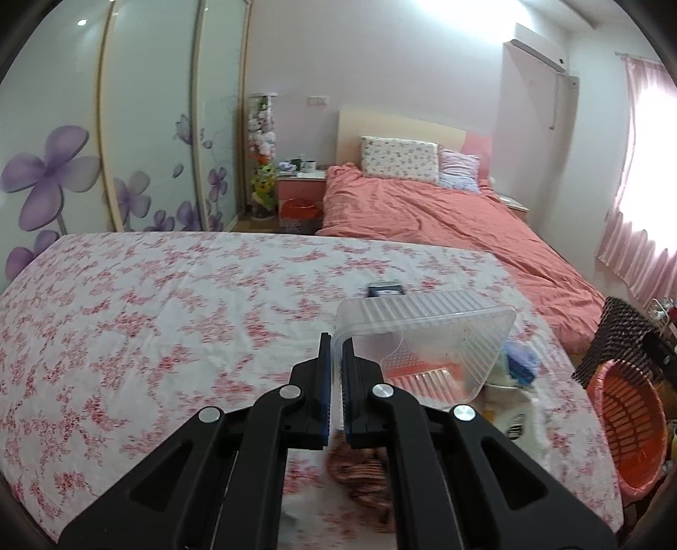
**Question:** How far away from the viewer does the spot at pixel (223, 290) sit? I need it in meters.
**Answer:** 0.327 m.

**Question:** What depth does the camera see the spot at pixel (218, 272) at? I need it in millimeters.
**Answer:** 359 mm.

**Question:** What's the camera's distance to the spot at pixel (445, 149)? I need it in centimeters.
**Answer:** 200.9 cm.

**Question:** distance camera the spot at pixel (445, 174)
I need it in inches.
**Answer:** 79.4 in.

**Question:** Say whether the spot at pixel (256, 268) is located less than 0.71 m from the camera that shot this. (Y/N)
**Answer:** Y.

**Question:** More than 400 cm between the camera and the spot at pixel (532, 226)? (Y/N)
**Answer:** N.

